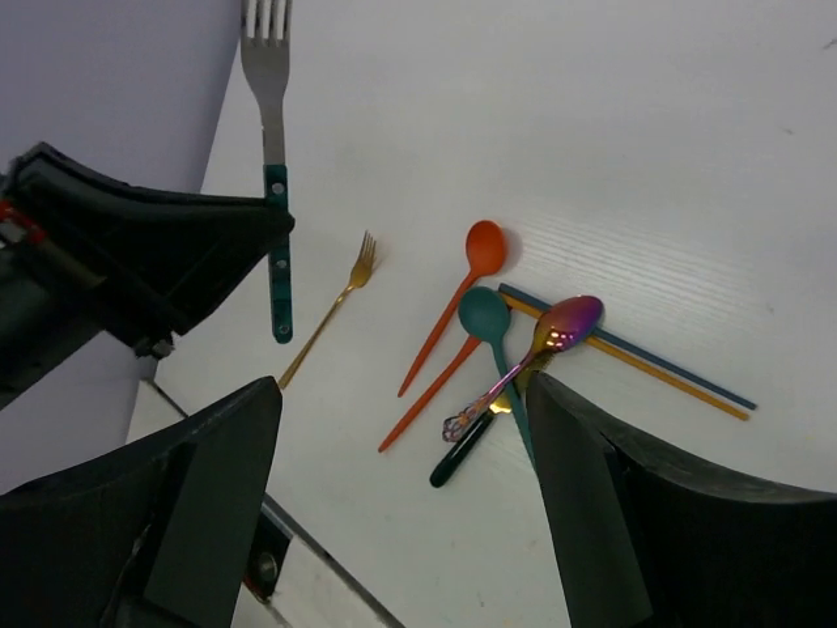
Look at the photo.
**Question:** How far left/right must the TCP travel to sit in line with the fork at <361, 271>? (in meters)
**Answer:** left by 0.051

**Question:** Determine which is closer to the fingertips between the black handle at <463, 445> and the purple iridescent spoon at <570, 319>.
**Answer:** purple iridescent spoon

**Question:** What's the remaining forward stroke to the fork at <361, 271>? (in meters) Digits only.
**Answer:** 0.277

